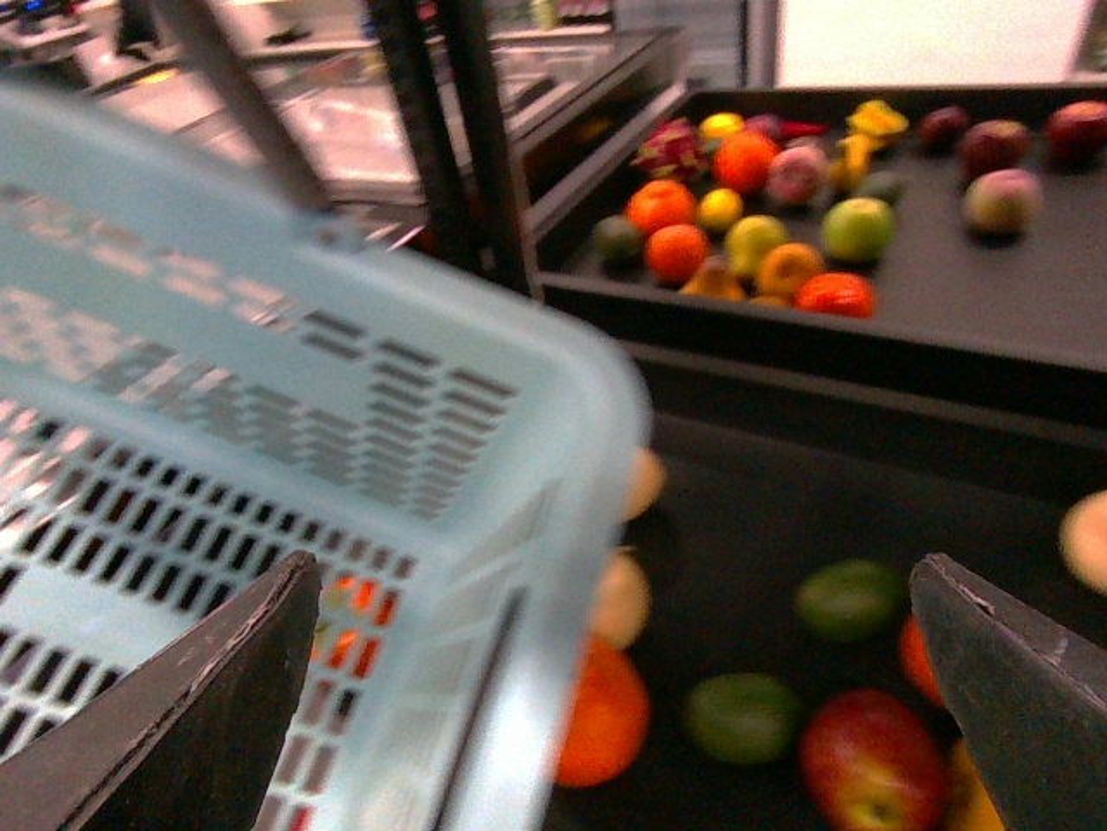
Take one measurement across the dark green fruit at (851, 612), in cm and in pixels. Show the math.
Real size ~ 6.0 cm
Edge pixels: (851, 560), (851, 641)
Size in the image = 641 - 560 = 81 px
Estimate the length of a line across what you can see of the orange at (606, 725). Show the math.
Real size ~ 8.6 cm
Edge pixels: (592, 785), (624, 654)
Size in the image = sqrt((624 - 592)**2 + (785 - 654)**2) = 135 px
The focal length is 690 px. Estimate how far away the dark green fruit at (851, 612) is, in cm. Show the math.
Distance = focal length * real size / size in the image = 690 * 6.0 / 81 = 51.1 cm
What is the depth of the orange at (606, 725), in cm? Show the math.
Distance = focal length * real size / size in the image = 690 * 8.6 / 135 = 44.0 cm
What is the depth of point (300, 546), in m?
0.38
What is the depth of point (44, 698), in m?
0.32
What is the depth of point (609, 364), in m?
0.24
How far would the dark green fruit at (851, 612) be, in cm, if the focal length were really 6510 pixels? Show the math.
Distance = focal length * real size / size in the image = 6510 * 6.0 / 81 = 482.2 cm
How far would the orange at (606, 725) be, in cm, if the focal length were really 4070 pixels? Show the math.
Distance = focal length * real size / size in the image = 4070 * 8.6 / 135 = 259.3 cm
